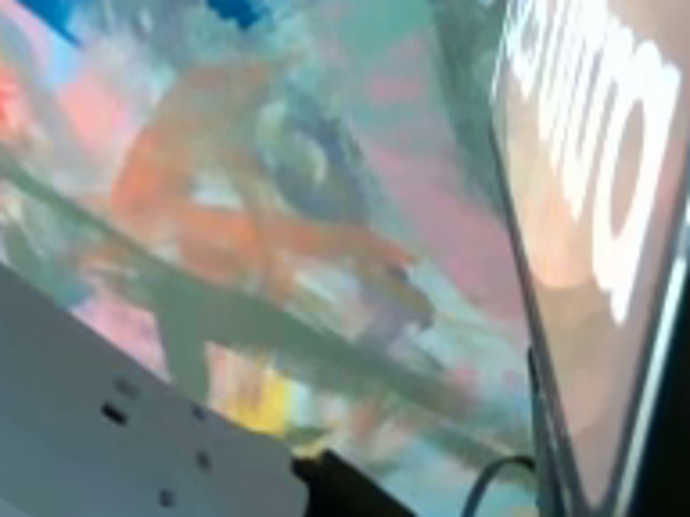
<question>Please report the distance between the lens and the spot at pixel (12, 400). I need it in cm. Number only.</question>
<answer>32.2</answer>
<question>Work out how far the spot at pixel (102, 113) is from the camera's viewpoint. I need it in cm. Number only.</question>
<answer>102.0</answer>
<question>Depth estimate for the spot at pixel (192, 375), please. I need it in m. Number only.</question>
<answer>1.209</answer>
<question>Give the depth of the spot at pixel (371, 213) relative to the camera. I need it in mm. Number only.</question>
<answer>1018</answer>
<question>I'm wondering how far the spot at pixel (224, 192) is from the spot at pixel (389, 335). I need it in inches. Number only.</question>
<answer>8.1</answer>
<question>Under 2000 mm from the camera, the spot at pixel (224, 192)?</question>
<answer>yes</answer>
